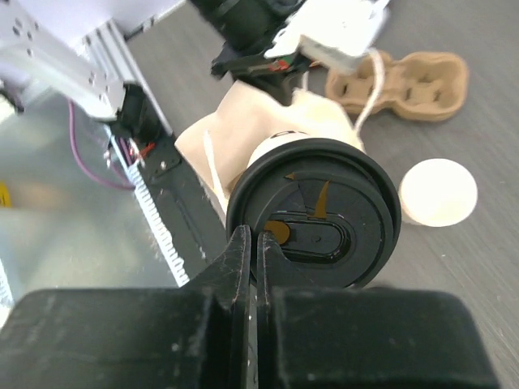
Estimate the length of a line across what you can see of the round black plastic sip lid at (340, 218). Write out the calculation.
Actual span ≈ 7.8 cm
Endpoints: (247, 169), (393, 246)
Span in pixels = √((393 - 247)² + (246 - 169)²) = 165 px
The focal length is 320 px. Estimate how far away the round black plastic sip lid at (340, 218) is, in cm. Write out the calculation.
Depth = focal length × actual span / span in pixels = 320 × 7.8 / 165 = 15.1 cm
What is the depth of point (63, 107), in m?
0.72
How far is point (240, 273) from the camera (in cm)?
8.6
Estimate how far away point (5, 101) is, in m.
0.73
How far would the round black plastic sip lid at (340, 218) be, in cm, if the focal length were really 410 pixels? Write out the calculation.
Depth = focal length × actual span / span in pixels = 410 × 7.8 / 165 = 19.4 cm
